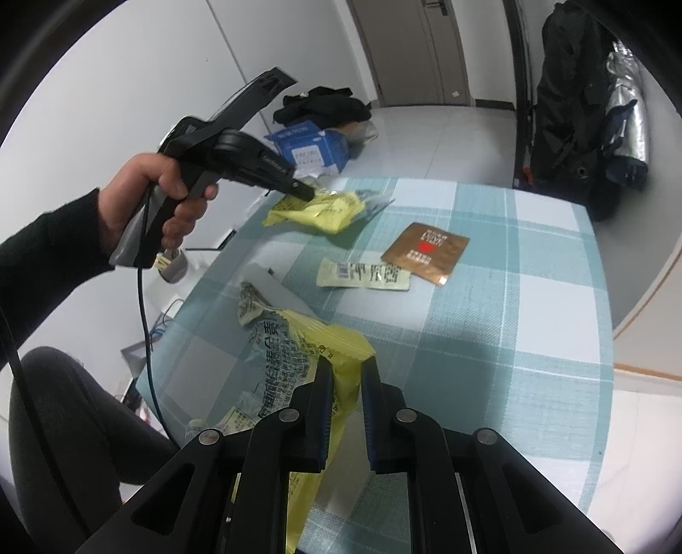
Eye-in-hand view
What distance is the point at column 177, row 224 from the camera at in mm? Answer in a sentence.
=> It's about 182mm away.
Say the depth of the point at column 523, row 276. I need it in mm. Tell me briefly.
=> Depth: 183mm.
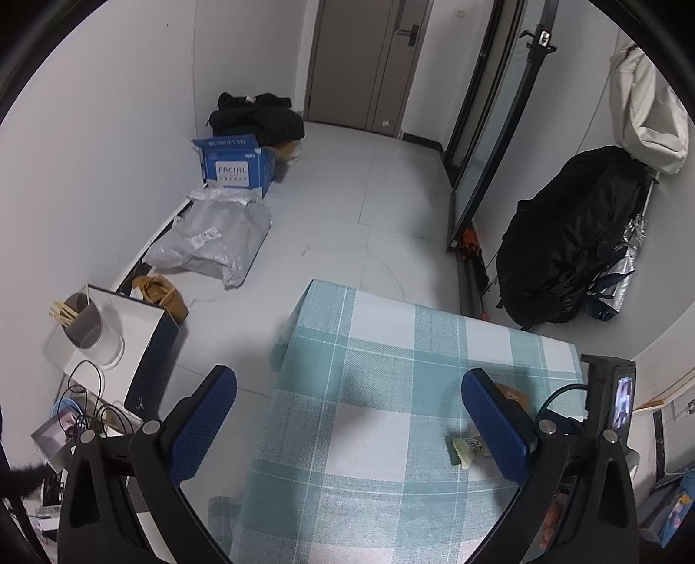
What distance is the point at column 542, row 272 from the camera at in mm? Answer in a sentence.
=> It's about 427mm away.
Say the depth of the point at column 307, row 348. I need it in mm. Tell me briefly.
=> Depth: 268mm.
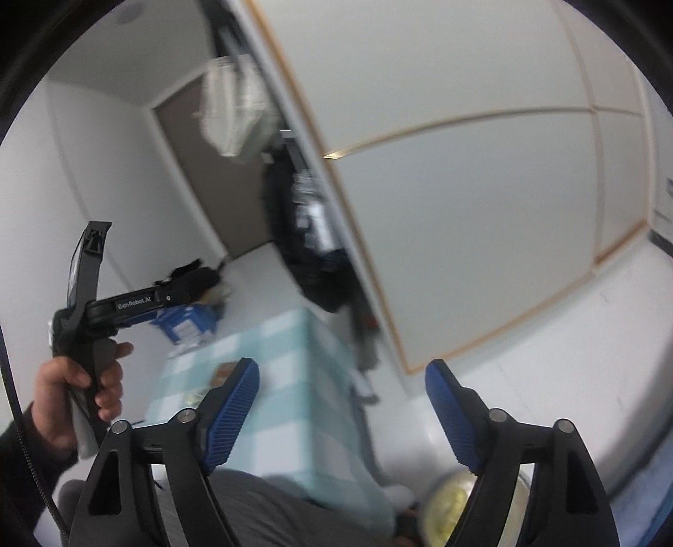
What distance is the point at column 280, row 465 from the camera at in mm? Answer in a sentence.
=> It's about 276mm away.
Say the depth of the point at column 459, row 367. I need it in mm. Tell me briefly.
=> Depth: 698mm.
